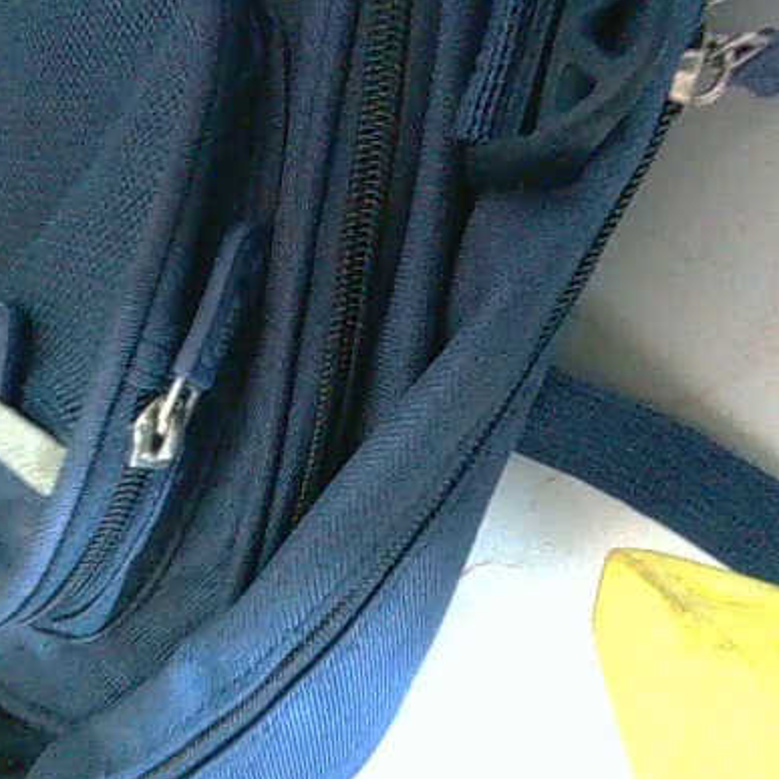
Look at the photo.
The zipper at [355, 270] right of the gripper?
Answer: Yep
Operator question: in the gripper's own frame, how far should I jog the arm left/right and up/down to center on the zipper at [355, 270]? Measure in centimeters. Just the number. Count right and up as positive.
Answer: [1.0, 2.1]
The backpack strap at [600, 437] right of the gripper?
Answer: Yep
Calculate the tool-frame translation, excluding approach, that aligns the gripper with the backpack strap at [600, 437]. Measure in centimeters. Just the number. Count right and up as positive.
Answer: [6.8, -3.0]
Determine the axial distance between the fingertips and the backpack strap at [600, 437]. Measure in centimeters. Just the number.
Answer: 7.2
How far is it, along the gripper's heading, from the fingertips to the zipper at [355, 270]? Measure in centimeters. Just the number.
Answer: 4.6
